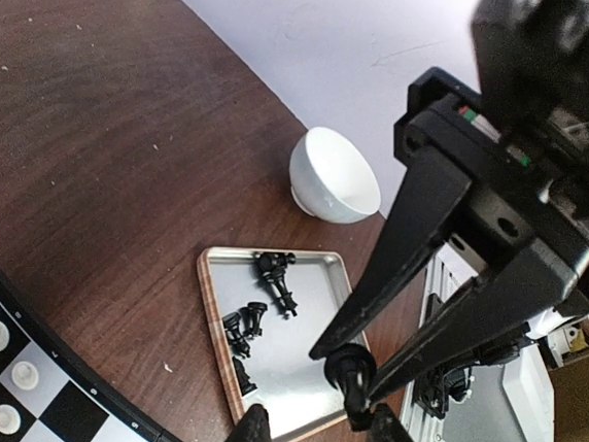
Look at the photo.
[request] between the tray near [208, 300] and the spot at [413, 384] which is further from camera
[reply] The spot at [413, 384], by depth.
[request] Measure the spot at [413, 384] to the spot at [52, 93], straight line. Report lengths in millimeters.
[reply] I'd say 507 millimeters.
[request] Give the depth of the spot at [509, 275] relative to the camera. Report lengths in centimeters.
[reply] Depth: 8.2 centimeters.
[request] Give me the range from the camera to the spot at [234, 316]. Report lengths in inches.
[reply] It's about 10.0 inches away.
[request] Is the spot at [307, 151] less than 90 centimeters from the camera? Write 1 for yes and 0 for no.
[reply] 1
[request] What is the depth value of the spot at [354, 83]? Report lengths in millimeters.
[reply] It's roughly 501 millimeters from the lens.
